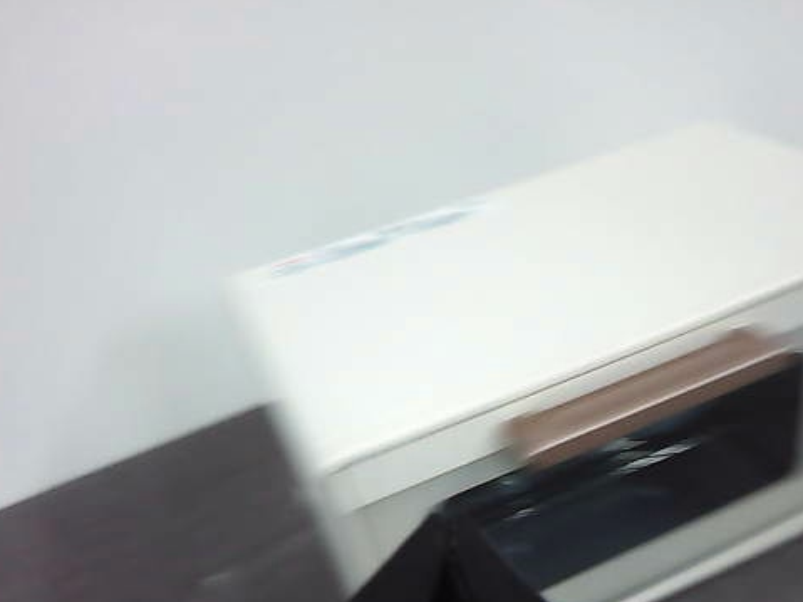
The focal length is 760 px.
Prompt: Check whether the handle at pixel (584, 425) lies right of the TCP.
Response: yes

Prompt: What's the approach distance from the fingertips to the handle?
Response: around 7.4 inches

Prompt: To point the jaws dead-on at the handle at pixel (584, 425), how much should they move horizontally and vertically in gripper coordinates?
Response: right by 2.3 inches and down by 2.2 inches

